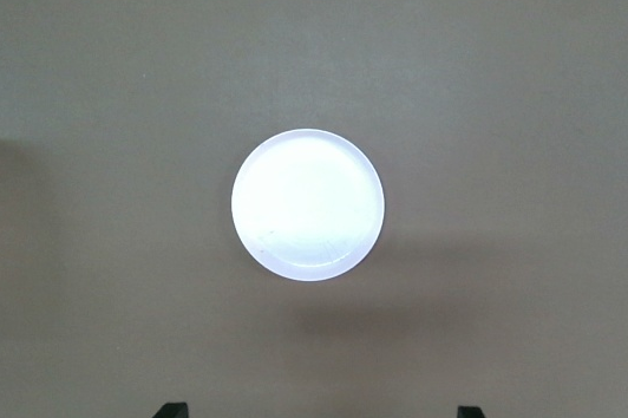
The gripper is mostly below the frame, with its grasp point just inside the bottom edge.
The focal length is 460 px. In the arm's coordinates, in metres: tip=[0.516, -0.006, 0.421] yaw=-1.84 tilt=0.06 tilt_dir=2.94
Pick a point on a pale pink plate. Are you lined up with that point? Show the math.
Pale pink plate: pixel (308, 206)
Where the gripper would land: (343, 241)
Gap right in the image ≈ -0.043 m
Gap up in the image ≈ 0.044 m
Image right, in the arm's axes = (cos(yaw), sin(yaw)) = (cos(-1.84), sin(-1.84)) = (-0.266, -0.964)
Image up, in the arm's axes = (-sin(yaw), cos(yaw)) = (0.964, -0.266)
Move = gap right × image right + gap up × image up = -0.043 × (-0.266, -0.964) + 0.044 × (0.964, -0.266) = (0.054, 0.030) m
Target = tip + move = (0.516, -0.006) + (0.054, 0.030) = (0.570, 0.024) m
Distance to move = √(0.054² + 0.030²) = 0.062 m
Lined up (within 0.02 m)? 0.062 ≥ 0.02, so no
